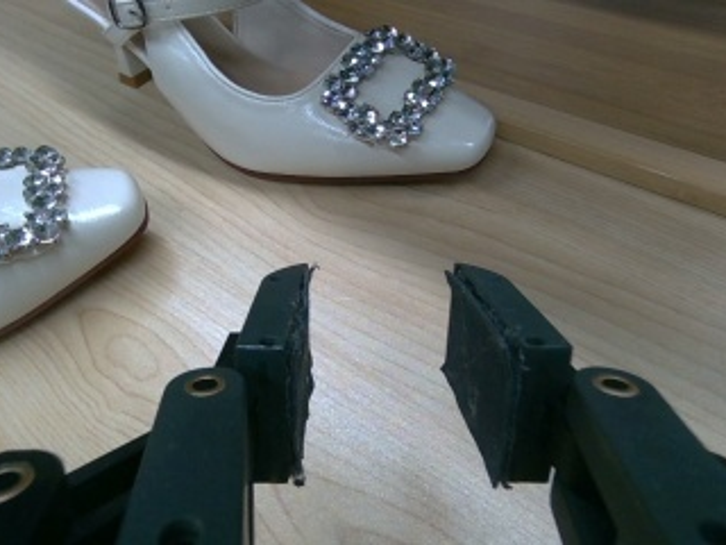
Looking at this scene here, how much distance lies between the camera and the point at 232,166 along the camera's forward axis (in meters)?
0.227

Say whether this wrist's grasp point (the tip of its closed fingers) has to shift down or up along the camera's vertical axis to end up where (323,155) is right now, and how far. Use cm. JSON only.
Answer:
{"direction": "up", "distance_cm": 5.3}

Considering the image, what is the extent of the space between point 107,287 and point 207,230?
0.045 m

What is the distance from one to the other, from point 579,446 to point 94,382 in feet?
0.509

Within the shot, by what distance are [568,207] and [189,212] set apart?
6.25 inches

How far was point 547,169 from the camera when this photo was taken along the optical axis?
8.56 inches

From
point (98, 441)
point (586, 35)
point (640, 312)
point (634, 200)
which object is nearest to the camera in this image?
point (98, 441)

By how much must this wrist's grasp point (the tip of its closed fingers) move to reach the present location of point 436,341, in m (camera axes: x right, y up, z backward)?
(0.021, -0.017, -0.057)

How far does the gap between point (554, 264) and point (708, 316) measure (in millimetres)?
51

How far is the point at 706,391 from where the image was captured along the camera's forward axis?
0.511 ft

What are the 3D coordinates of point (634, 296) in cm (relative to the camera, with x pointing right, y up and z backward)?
(9.5, -0.8, -17.7)

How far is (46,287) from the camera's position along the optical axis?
6.58 inches

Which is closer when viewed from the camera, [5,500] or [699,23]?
[5,500]

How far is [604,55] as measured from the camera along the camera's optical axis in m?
0.260

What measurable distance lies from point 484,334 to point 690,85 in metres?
0.231

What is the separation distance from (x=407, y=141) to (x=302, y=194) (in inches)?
2.08

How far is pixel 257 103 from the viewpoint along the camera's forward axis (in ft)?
0.625

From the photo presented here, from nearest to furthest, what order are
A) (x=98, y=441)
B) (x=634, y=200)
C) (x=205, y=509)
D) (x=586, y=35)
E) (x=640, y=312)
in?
(x=205, y=509) → (x=98, y=441) → (x=640, y=312) → (x=634, y=200) → (x=586, y=35)

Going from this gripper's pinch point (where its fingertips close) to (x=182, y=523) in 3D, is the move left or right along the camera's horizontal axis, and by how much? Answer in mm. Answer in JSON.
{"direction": "left", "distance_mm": 21}

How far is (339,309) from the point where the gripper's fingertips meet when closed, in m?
0.067

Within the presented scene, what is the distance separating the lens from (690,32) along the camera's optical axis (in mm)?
268

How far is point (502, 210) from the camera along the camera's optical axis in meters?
0.204

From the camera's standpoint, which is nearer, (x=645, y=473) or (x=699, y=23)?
(x=645, y=473)

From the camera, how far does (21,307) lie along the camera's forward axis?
0.165 metres

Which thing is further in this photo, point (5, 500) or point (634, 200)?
point (634, 200)

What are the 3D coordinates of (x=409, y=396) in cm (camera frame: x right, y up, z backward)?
(1.5, -3.9, -15.8)

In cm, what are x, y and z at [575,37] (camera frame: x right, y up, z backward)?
(11.4, 12.7, -27.1)
